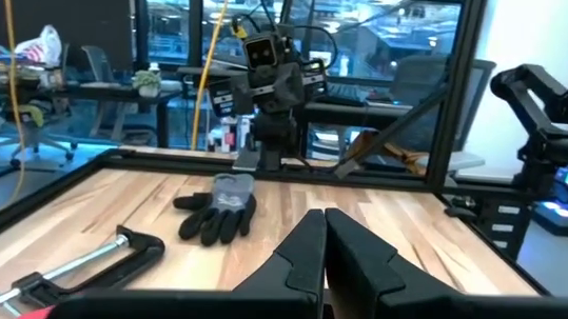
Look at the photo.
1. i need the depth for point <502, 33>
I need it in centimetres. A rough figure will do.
239 centimetres.
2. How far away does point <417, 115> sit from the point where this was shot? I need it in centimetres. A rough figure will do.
70 centimetres.
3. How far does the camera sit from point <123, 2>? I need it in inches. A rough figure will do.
The camera is 120 inches from point <123, 2>.
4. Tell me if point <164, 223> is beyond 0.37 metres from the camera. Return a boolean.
True
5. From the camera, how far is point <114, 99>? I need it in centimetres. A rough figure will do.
The depth is 191 centimetres.
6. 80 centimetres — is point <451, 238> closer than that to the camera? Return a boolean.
True
